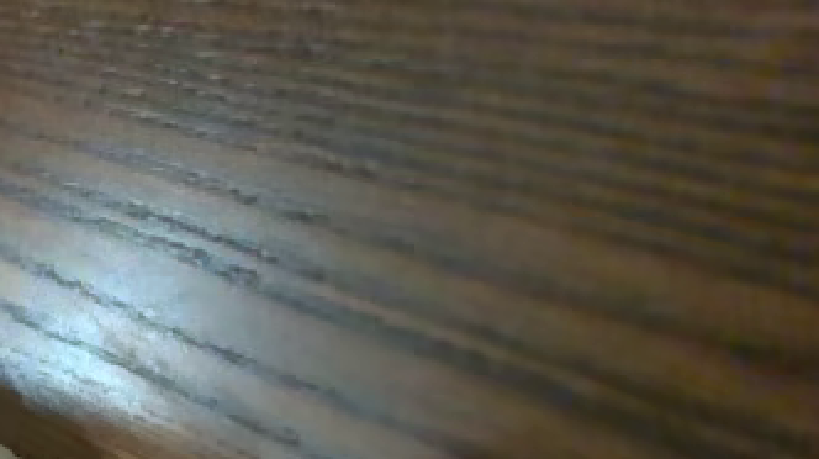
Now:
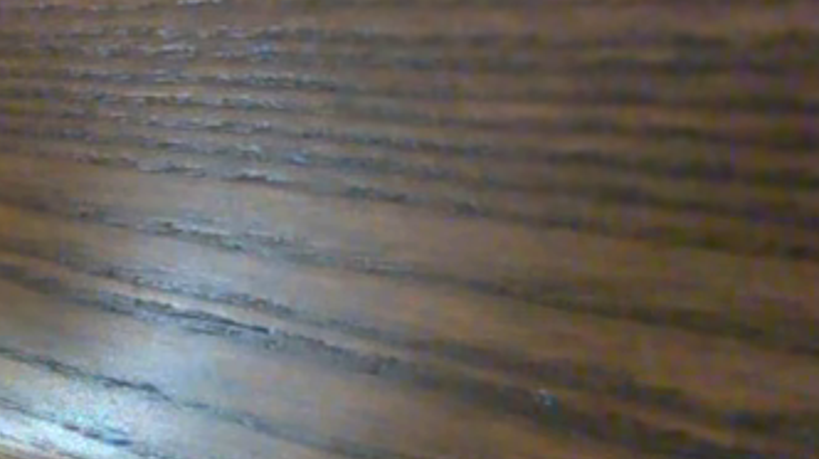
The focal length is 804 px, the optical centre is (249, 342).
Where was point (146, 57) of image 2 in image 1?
[374, 59]
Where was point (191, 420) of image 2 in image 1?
[345, 416]
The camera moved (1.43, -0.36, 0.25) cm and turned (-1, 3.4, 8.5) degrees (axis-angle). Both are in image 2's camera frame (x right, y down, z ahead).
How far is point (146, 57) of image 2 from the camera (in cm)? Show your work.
In image 1: (374, 59)
Lens distortion: small
Without the rotation = (374, 59) rotated by (1, -3.4, -8.5) degrees = (282, 33)
Disparity in x = 282 - 146 = 136 px
Pixels from centre = 282 - 249 = 33 px
Depth = (focal length · move right - pixels from centre · move ahead) / disparity = (804 · 1.43 - 33 · 0.25) / 136 = (1149.72 - 8.25) / 136 = 1141.47 / 136 = 8.4 cm
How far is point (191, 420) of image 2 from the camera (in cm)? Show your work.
In image 1: (345, 416)
Lens distortion: small
Without the rotation = (345, 416) rotated by (1, -3.4, -8.5) degrees = (306, 390)
Disparity in x = 306 - 191 = 115 px
Pixels from centre = 306 - 249 = 57 px
Depth = (focal length · move right - pixels from centre · move ahead) / disparity = (804 · 1.43 - 57 · 0.25) / 115 = (1149.72 - 14.25) / 115 = 1135.47 / 115 = 9.9 cm
